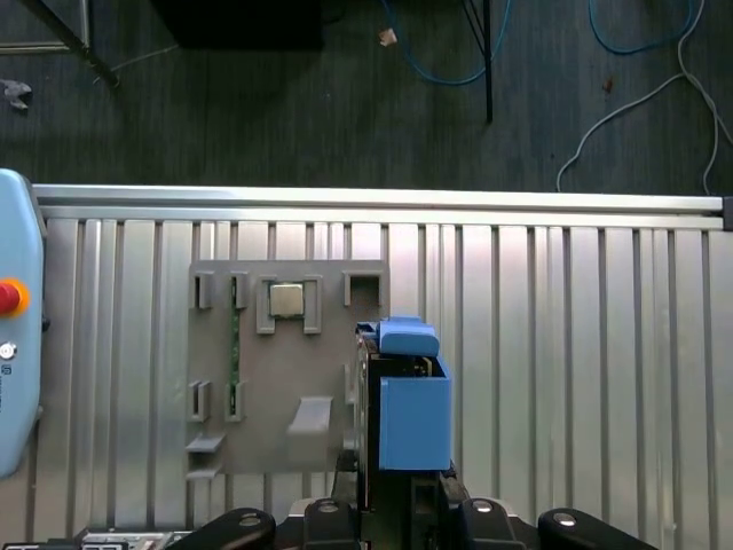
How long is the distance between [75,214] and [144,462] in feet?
0.871

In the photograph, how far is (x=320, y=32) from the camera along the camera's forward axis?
1255 mm

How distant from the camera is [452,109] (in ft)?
4.337

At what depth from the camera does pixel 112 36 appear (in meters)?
1.305

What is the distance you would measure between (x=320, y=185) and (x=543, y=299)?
923 millimetres

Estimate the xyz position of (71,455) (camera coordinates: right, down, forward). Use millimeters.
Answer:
(-302, 179, 458)

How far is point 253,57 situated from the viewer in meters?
1.310

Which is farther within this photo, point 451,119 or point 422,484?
point 451,119

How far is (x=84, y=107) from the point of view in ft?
4.238

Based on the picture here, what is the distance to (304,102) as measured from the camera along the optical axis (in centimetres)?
130.7

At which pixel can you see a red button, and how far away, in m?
(10, 298), 0.409 m

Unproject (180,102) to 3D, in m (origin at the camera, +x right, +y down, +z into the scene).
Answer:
(-0.539, -0.513, 1.299)

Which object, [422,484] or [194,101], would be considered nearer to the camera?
[422,484]

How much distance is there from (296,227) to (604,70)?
1.312 metres

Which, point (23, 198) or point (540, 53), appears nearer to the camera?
point (23, 198)

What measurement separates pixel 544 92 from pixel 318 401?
4.119 feet

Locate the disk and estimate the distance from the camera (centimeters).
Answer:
(409, 405), 12.5 centimeters

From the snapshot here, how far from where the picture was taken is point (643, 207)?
49.5cm

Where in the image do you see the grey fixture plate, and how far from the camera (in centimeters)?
(275,394), 46.1 centimeters

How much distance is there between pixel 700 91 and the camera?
4.468 ft
